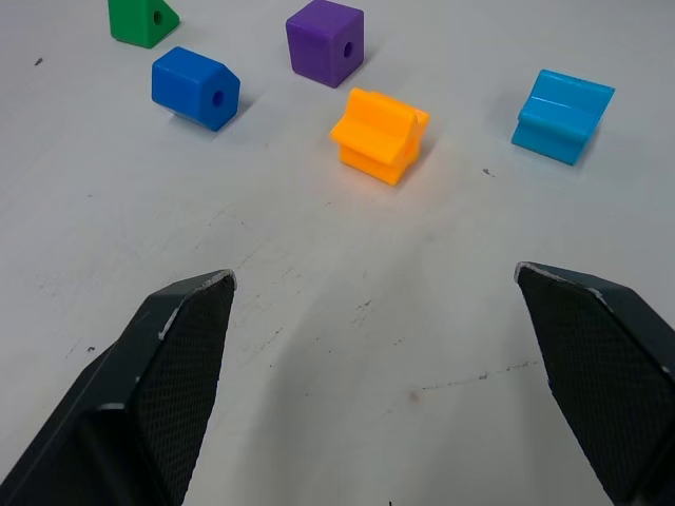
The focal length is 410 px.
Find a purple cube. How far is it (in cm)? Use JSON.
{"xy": [324, 32], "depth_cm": 19.5}
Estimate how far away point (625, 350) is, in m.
0.065
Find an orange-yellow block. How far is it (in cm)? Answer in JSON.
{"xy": [378, 134], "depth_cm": 16.7}
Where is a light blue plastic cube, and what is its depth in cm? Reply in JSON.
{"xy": [193, 84], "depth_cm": 17.9}
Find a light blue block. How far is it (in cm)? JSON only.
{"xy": [559, 118], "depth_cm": 16.8}
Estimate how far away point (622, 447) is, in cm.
6.6
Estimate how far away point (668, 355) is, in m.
0.060
